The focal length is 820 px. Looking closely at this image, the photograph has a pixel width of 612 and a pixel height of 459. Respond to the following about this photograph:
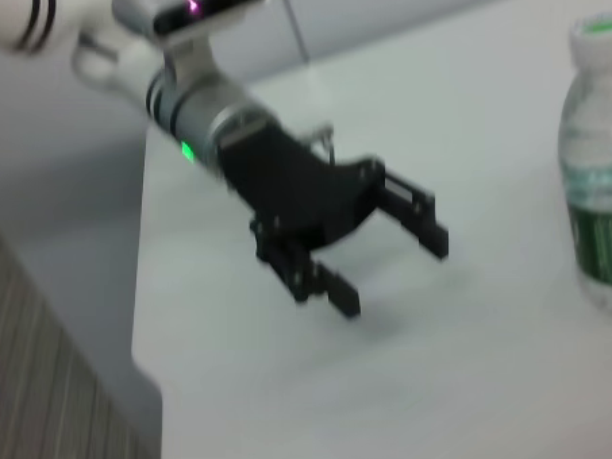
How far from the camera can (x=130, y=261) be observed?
3.303 ft

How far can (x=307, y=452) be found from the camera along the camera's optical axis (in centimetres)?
46.2

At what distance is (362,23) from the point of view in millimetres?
908

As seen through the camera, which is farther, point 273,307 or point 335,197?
point 273,307

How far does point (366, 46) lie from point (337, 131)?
18.4cm

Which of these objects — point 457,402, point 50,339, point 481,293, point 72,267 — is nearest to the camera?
point 457,402

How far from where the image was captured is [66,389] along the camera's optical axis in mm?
1711

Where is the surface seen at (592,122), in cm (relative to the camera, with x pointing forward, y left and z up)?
(40.7, -14.3, 5.4)

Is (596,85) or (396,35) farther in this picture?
(396,35)

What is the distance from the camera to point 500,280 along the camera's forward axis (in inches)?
20.88

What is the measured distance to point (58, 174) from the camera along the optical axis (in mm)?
933

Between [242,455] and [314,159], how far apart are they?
175 millimetres

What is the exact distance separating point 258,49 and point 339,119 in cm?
19.0

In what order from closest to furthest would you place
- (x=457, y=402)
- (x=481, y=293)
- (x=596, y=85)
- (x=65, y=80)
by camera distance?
1. (x=596, y=85)
2. (x=457, y=402)
3. (x=481, y=293)
4. (x=65, y=80)

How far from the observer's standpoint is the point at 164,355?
569mm

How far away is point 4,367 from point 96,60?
1.417 metres

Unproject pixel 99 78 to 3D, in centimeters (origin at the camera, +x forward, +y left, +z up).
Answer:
(59.3, 14.9, 10.9)

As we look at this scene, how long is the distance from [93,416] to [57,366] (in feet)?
0.719

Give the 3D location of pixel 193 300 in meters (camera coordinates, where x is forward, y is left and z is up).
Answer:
(0.612, 0.083, -0.053)

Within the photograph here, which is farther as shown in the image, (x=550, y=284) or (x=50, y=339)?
(x=50, y=339)

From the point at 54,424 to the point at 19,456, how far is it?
8.4cm

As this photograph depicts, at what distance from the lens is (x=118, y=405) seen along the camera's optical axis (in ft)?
3.712

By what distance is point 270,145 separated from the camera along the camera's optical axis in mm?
483
